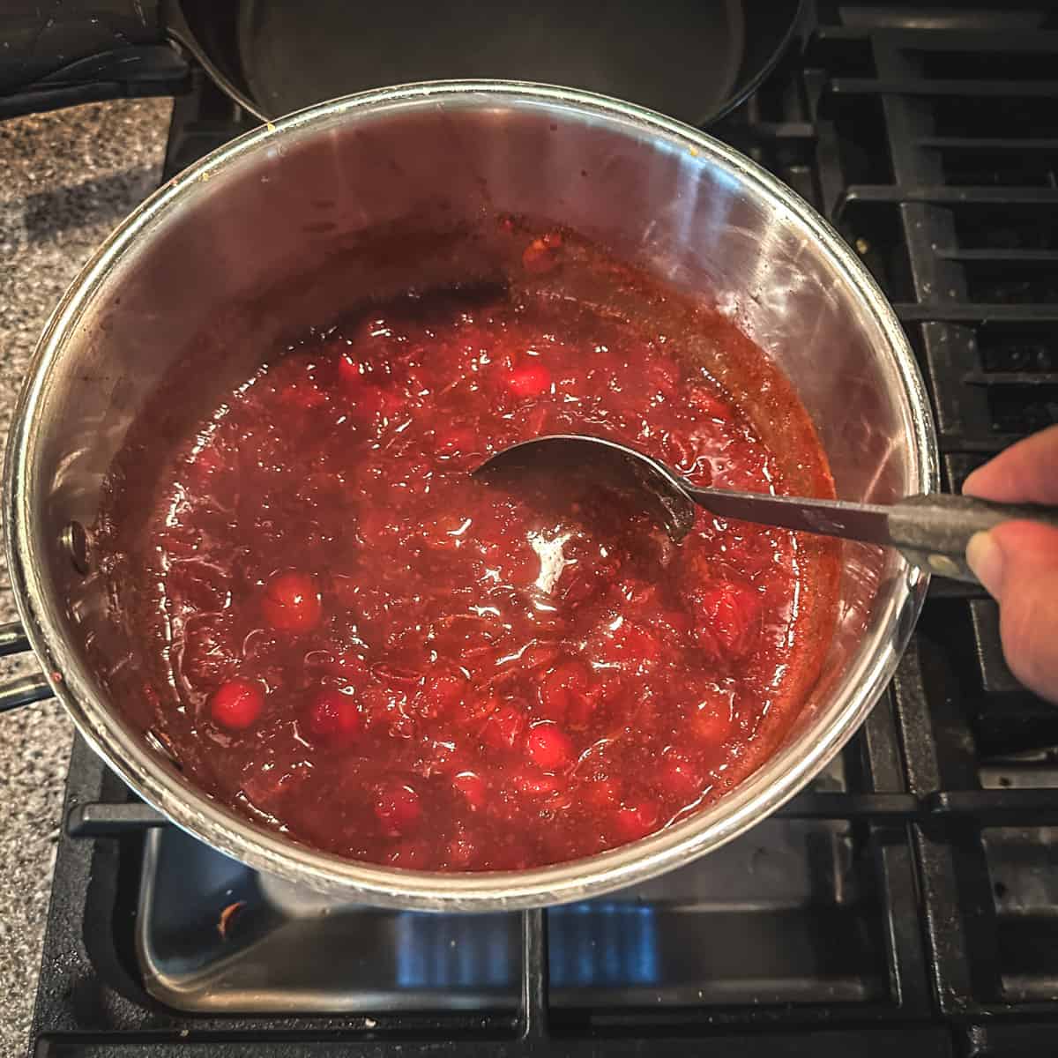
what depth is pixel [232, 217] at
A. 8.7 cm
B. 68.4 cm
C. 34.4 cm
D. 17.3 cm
C

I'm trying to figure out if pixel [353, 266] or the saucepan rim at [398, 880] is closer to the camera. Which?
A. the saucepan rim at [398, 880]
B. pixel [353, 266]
A

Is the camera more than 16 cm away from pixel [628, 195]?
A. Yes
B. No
A

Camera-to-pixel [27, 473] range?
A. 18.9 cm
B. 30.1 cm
B

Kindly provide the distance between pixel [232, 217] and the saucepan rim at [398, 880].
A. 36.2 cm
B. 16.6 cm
B

